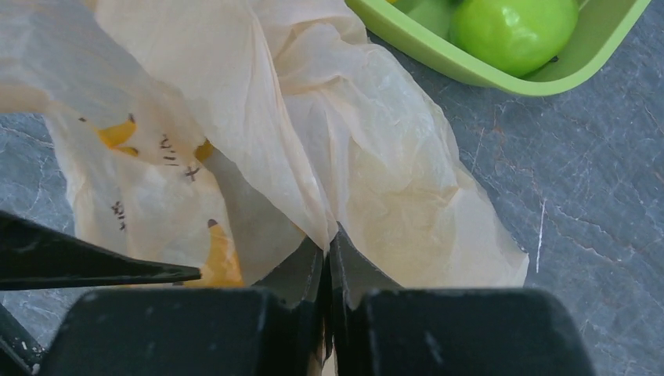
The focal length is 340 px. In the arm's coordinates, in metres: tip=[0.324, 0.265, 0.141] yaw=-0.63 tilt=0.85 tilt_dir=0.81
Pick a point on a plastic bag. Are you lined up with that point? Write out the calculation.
Plastic bag: at (259, 76)
Going straight down, the gripper lands at: (306, 204)
Error right in the image ≈ -0.029 m
Error up in the image ≈ 0.063 m
Image right, in the arm's axes = (cos(yaw), sin(yaw)) = (cos(-0.63), sin(-0.63)) = (0.808, -0.589)
Image up, in the arm's axes = (-sin(yaw), cos(yaw)) = (0.589, 0.808)
Move = error right × image right + error up × image up = -0.029 × (0.808, -0.589) + 0.063 × (0.589, 0.808) = (0.014, 0.068) m
Goal = tip + move = (0.324, 0.265) + (0.014, 0.068) = (0.338, 0.333) m
Distance to move = √(0.014² + 0.068²) = 0.069 m
Lined up (within 0.02 m)? 0.069 ≥ 0.02, so no
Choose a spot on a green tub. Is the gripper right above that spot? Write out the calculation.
Green tub: at (409, 23)
Going straight down, the gripper lands at: (306, 204)
Error right in the image ≈ 0.055 m
Error up in the image ≈ 0.112 m
Image right, in the arm's axes = (cos(yaw), sin(yaw)) = (cos(-0.63), sin(-0.63)) = (0.808, -0.589)
Image up, in the arm's axes = (-sin(yaw), cos(yaw)) = (0.589, 0.808)
Move = error right × image right + error up × image up = 0.055 × (0.808, -0.589) + 0.112 × (0.589, 0.808) = (0.110, 0.058) m
Goal = tip + move = (0.324, 0.265) + (0.110, 0.058) = (0.434, 0.323) m
Distance to move = √(0.110² + 0.058²) = 0.124 m
Lined up (within 0.02 m)? 0.124 ≥ 0.02, so no
